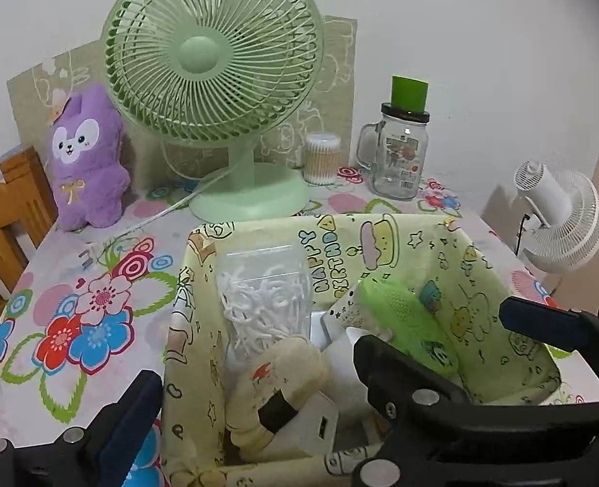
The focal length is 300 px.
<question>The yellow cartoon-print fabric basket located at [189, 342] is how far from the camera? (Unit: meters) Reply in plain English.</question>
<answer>The estimated depth of the yellow cartoon-print fabric basket located at [189, 342] from the camera is 0.126 meters.</answer>
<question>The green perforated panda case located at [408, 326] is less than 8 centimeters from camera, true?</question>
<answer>No.</answer>
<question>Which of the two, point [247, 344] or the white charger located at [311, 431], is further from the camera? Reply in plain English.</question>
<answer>Of point [247, 344] and the white charger located at [311, 431], the one with the larger depth is point [247, 344].</answer>
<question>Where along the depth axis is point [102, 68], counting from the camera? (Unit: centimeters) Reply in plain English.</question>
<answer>The z-distance from the camera to point [102, 68] is 21.5 centimeters.</answer>
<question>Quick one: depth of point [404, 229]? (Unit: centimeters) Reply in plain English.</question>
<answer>Point [404, 229] lies at roughly 21.1 centimeters from the camera.</answer>
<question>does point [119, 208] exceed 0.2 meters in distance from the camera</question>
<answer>Yes.</answer>
